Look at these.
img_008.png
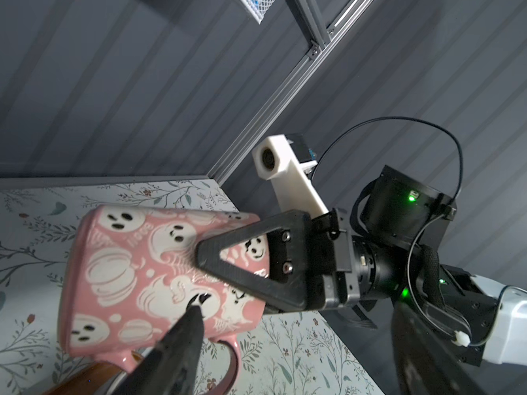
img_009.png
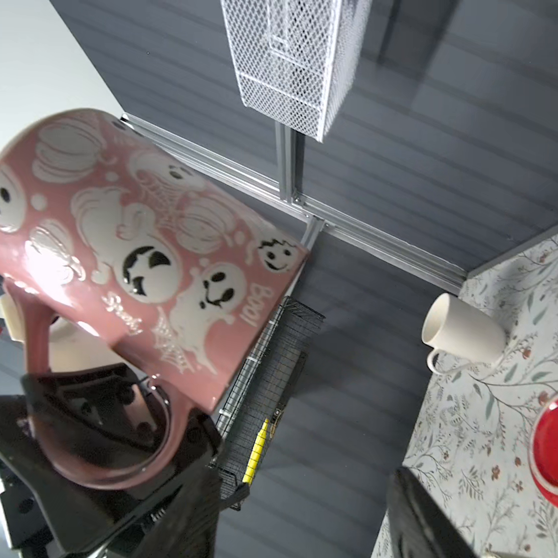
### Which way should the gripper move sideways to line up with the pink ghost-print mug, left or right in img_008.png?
left

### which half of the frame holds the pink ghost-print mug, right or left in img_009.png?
left

